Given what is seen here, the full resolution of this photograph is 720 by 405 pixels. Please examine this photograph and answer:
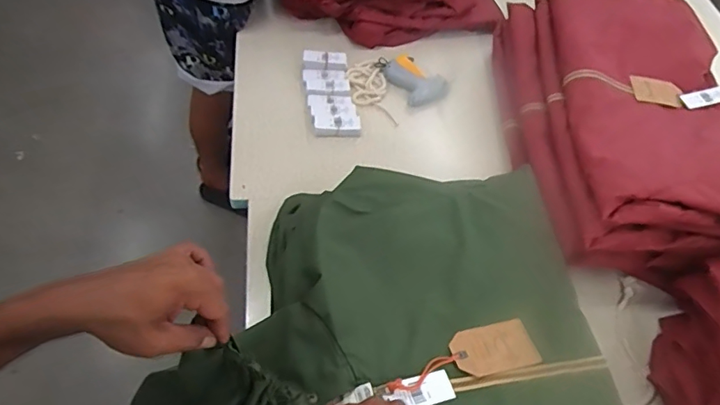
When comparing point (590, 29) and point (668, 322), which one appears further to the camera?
point (590, 29)

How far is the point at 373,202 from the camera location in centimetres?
66.7

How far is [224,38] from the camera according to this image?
101.5cm

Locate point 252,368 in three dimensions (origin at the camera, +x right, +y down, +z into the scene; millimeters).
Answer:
(-93, 144, 436)

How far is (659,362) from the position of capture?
0.70 m

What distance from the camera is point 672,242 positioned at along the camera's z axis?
2.294ft

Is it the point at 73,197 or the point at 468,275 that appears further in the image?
the point at 73,197

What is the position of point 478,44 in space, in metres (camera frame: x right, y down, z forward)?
(0.254, -0.341, 1.086)

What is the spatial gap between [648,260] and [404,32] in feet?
2.05

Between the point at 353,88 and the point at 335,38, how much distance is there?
146 millimetres

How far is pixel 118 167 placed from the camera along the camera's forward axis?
6.103ft

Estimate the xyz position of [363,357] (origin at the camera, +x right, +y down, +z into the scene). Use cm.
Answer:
(0.4, 17.0, 55.3)

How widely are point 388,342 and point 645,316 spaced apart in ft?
1.45

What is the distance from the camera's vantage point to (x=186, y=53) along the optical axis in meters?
1.09

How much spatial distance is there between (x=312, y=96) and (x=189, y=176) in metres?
1.10

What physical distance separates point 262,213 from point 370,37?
452 millimetres

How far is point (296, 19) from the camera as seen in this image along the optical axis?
107.0cm

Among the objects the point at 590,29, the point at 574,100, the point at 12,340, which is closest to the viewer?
the point at 12,340

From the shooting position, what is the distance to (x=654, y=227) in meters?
0.69

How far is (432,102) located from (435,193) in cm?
34.0

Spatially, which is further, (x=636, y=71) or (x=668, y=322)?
(x=636, y=71)

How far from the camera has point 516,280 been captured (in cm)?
63.7

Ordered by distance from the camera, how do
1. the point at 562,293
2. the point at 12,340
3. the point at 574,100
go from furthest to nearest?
the point at 574,100 > the point at 562,293 > the point at 12,340
